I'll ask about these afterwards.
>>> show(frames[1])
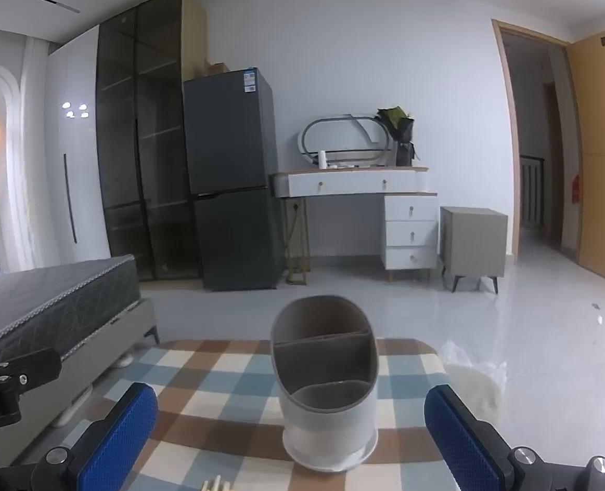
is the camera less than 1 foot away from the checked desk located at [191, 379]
no
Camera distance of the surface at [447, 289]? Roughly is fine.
roughly 6 feet
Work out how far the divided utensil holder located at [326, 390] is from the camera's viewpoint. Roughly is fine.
roughly 1 foot
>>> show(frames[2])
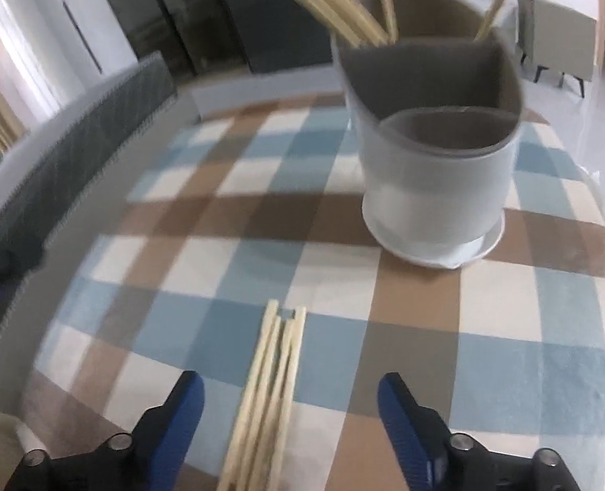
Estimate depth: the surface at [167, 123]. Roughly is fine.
roughly 3 feet
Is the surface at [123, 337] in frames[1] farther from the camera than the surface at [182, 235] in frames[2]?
yes
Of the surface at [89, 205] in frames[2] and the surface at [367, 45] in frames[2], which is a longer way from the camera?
the surface at [89, 205] in frames[2]
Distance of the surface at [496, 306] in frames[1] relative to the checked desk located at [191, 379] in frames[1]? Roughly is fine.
roughly 5 feet
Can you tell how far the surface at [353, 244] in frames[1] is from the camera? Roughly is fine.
roughly 8 feet
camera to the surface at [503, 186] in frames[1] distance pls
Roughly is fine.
roughly 7 feet
